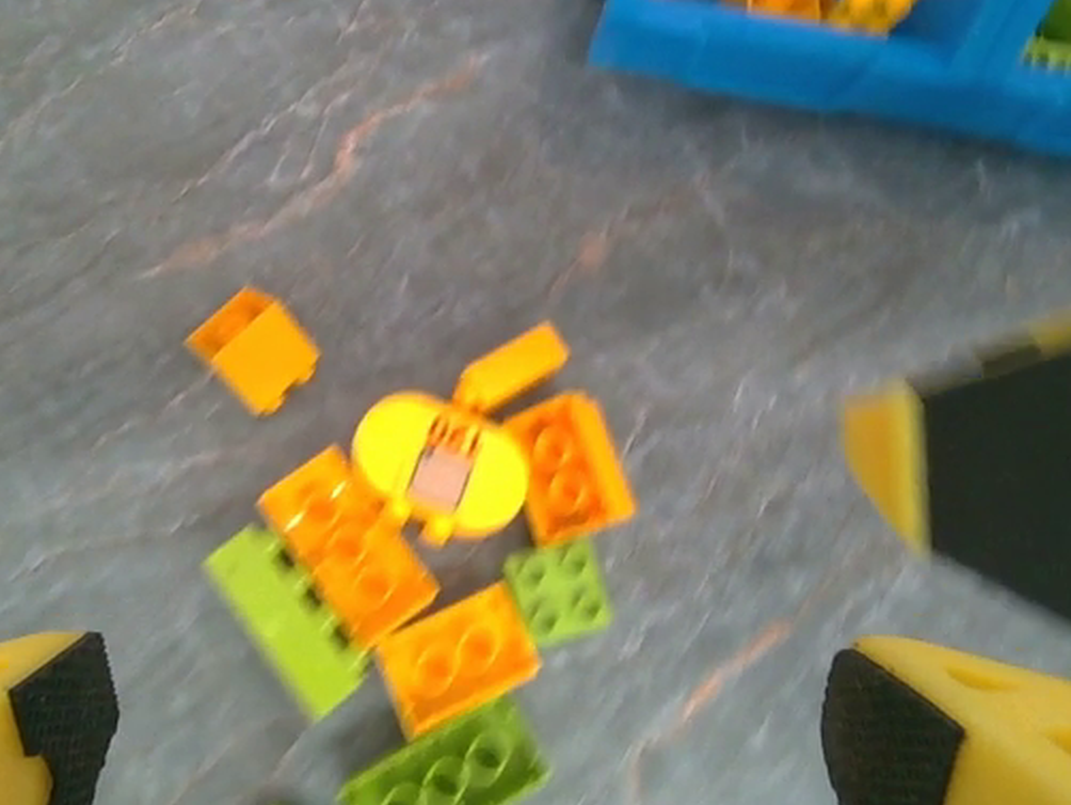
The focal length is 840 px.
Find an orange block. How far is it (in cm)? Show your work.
Pixel: (461, 658)
Edges: (391, 692), (525, 627)
Apparent span = √((525 − 391)² + (692 − 627)²) = 149 px
Physical span ≈ 5.0 cm
Distance from the camera = focal length × physical span / apparent span = 840 × 5.0 / 149 = 28.2 cm
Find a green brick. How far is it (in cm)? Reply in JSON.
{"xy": [457, 776], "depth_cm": 27.6}
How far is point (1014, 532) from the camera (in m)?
0.160
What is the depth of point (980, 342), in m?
0.366
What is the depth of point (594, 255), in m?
0.358
